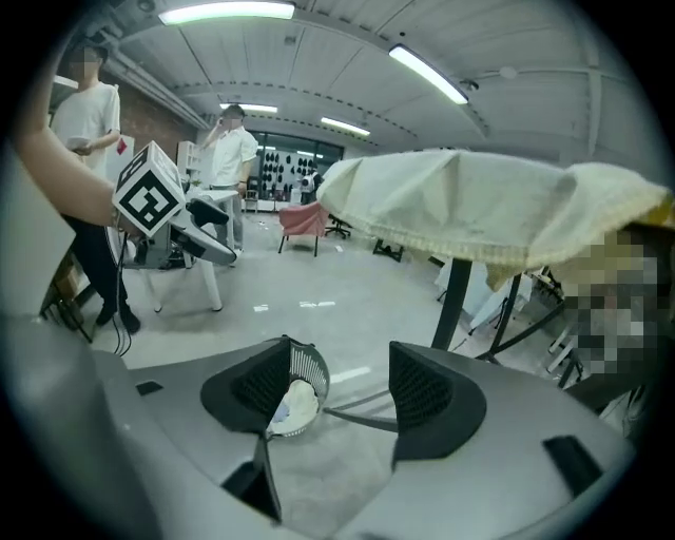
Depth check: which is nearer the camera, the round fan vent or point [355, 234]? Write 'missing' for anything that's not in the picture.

missing

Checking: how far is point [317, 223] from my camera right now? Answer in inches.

About 80.0 inches from the camera.

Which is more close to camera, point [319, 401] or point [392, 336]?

Point [319, 401].

